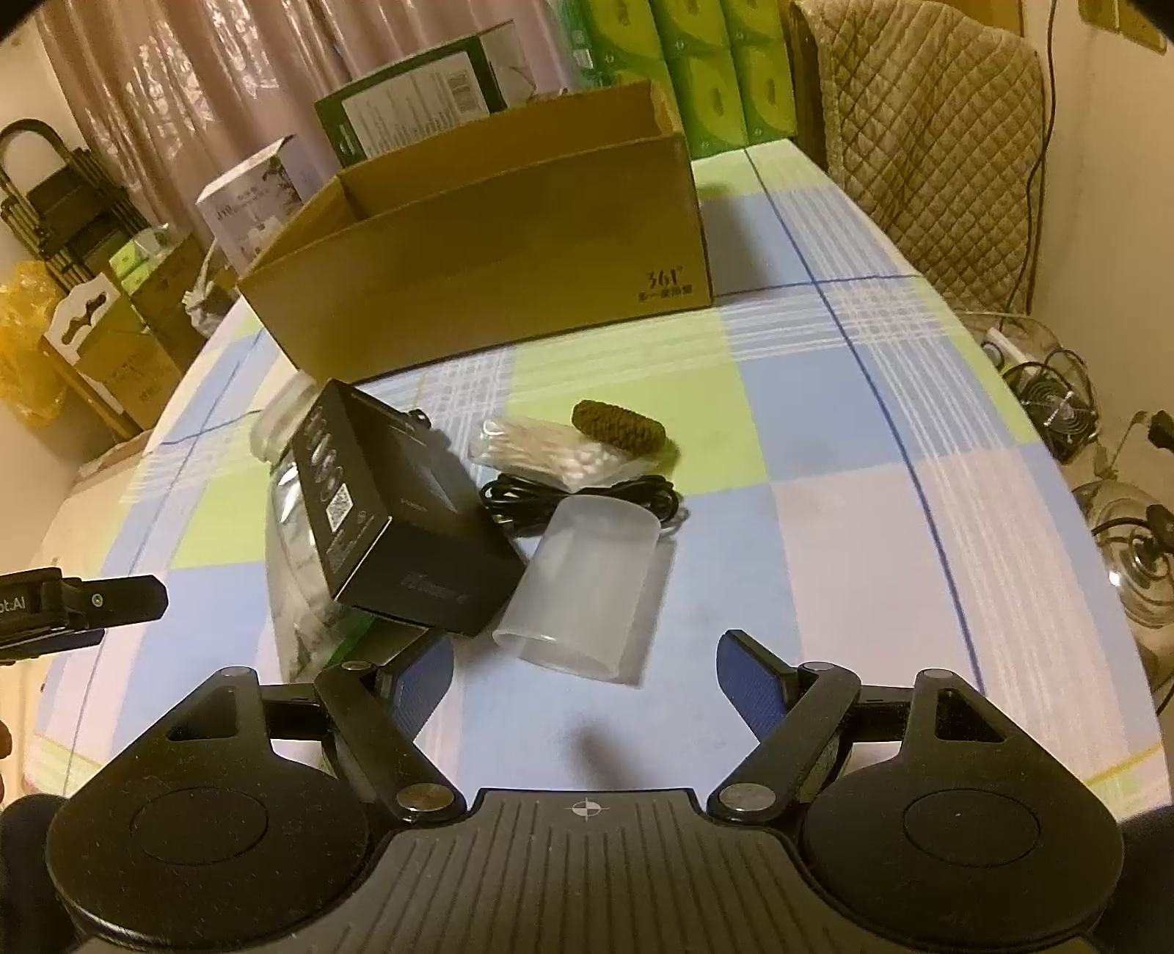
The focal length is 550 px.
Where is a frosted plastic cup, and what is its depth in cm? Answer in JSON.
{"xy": [572, 607], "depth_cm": 21.7}
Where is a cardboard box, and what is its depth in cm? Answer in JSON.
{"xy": [548, 216], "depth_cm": 29.9}
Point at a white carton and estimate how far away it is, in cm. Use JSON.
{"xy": [246, 207], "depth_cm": 51.9}
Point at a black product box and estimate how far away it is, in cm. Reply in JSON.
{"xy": [409, 544], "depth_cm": 19.5}
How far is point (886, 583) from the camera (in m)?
0.211
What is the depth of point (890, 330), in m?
0.301
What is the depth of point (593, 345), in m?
0.361
